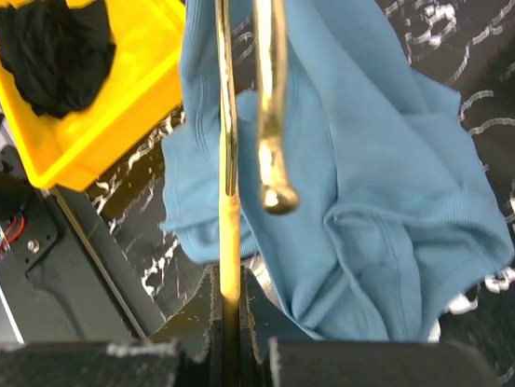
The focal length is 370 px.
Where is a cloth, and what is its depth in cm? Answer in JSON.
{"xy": [56, 47], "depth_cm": 45.9}
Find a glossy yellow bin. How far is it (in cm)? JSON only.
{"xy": [112, 121], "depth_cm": 37.5}
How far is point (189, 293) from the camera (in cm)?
35.2
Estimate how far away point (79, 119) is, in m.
0.48
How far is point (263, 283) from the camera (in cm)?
32.4
